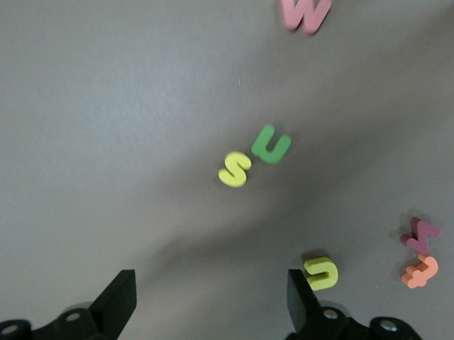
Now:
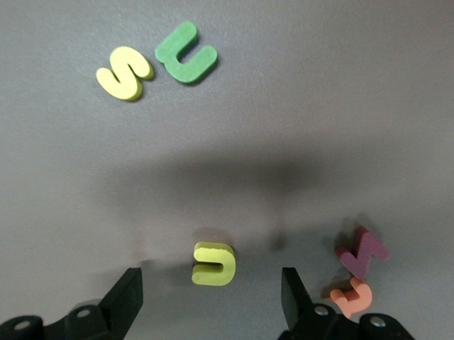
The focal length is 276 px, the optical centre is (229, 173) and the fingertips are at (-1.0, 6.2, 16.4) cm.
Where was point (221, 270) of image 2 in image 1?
[328, 276]
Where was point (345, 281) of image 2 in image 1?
[414, 258]
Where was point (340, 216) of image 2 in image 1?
[396, 214]
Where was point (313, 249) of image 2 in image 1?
[384, 242]
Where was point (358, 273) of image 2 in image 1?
[422, 250]
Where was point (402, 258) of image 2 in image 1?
[450, 231]
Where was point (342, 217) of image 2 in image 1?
[398, 214]
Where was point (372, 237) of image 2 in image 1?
[424, 223]
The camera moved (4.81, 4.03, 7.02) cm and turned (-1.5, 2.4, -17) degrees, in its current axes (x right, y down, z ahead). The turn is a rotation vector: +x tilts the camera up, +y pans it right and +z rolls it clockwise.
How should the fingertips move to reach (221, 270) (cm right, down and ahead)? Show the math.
Match in image 1: (328, 276)
Lens distortion: small
Corrected for the turn = (328, 276) rotated by (1.5, -2.4, 17) degrees = (282, 289)
Shift in x = 282 - 221 = 61 px
Pixels from centre = 282 - 229 = 53 px
Depth = (focal length * move right - pixels from centre * move ahead) / shift = (276 * 4.81 - 53 * 7.02) / 61 = (1327.56 - 372.06) / 61 = 955.5 / 61 = 15.7 cm
Right of the camera = (x - centre x) * depth / focal length = (221 - 229) * 15.7 / 276 = -0.5 cm
Down from the camera = (y - centre y) * depth / focal length = (270 - 173) * 15.7 / 276 = 5.5 cm
From the fingertips = (right, down, depth) - fingertips = (-0.5, 5.5, 15.7) - (-1.0, 6.2, 16.4) = (0.5, -0.7, -0.7) cm
Between the fingers? yes
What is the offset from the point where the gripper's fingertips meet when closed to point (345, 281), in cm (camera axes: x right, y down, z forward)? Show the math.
Match in image 1: (414, 258)
Lens distortion: small
Corrected for the turn = (414, 258) rotated by (1.5, -2.4, 17) degrees = (366, 295)
Shift in x = 366 - 345 = 21 px
Pixels from centre = 366 - 229 = 137 px
Depth = (focal length * move right - pixels from centre * move ahead) / shift = (276 * 4.81 - 137 * 7.02) / 21 = (1327.56 - 961.74) / 21 = 365.82 / 21 = 17.4 cm
Right of the camera ~ 7.4 cm
Down from the camera ~ 7.0 cm
From the fingertips = (right, down, depth) - fingertips = (7.4, 7.0, 17.4) - (-1.0, 6.2, 16.4) = (8.4, 0.8, 1.0) cm
Between the fingers? no
